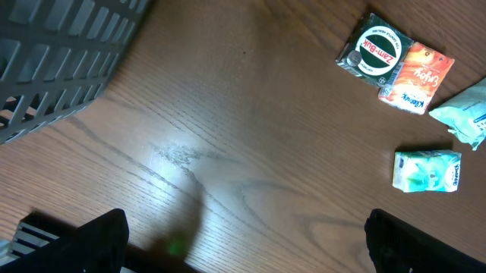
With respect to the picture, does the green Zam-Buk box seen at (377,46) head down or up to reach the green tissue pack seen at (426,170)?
down
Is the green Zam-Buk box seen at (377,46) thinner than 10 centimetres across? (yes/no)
Yes
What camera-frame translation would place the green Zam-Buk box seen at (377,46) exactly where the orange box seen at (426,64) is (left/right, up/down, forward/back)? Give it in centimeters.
5.9 right, then 2.1 down, then 0.1 forward
